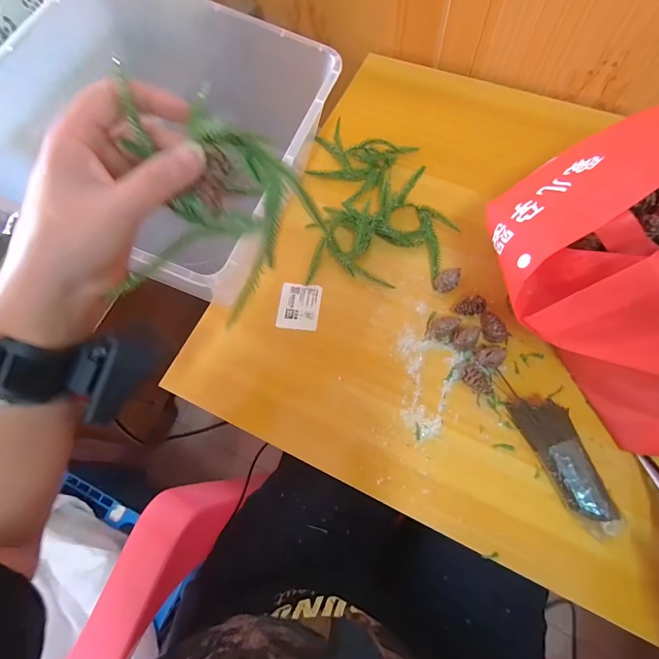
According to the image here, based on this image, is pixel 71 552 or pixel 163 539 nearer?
pixel 163 539

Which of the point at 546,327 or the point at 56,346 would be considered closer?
the point at 56,346

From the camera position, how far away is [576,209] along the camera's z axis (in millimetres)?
278

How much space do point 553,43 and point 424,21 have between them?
180mm

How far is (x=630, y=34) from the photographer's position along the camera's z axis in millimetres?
438

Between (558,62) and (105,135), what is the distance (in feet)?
1.91

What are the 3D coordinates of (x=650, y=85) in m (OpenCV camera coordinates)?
(0.417, -0.317, 0.470)

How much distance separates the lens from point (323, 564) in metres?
0.38

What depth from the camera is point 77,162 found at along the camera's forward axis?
0.585 ft

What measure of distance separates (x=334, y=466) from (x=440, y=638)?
195 mm

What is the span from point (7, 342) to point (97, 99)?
0.443 ft

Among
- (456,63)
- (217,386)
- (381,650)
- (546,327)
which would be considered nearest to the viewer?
(381,650)

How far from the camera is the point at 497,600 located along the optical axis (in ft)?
1.16

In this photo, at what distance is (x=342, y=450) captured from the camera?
375 mm

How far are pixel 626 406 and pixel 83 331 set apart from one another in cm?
44.2

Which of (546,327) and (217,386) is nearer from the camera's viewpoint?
(546,327)

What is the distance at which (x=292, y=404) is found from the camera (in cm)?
39.6

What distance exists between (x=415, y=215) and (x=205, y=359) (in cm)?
31.0

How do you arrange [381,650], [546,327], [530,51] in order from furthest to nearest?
[530,51], [546,327], [381,650]

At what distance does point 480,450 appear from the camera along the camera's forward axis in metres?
0.37

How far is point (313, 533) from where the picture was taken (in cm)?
38.7

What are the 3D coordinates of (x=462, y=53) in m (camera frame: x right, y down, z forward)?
(0.196, -0.407, 0.534)

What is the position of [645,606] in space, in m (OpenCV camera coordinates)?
(0.278, 0.244, 0.319)
